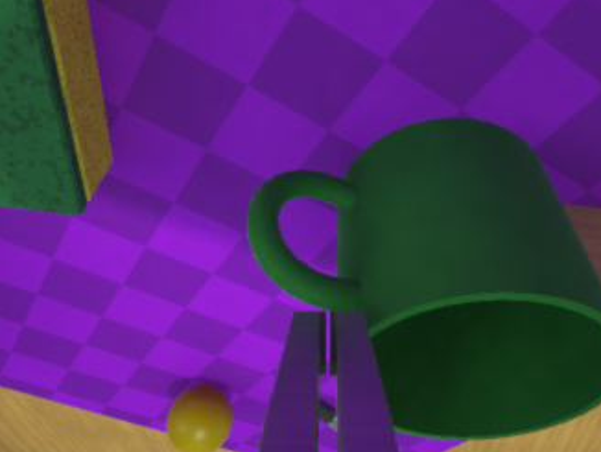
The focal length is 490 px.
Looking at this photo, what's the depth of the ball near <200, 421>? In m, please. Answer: approx. 0.304 m
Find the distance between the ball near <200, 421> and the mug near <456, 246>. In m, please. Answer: approx. 0.225 m
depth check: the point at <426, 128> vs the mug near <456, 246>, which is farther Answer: the point at <426, 128>
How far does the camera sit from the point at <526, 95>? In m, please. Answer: approx. 0.166 m
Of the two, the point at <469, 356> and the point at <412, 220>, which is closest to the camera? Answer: the point at <412, 220>
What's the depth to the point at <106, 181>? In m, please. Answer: approx. 0.209 m
